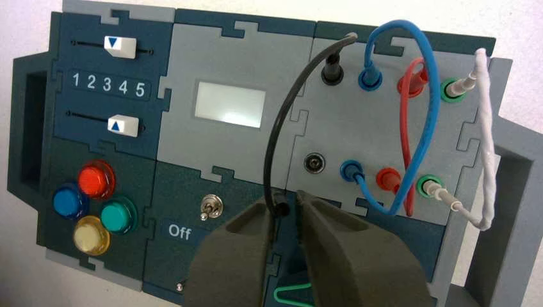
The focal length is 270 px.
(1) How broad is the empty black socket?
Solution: 13 millimeters
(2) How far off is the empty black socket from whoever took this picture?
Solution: 174 millimeters
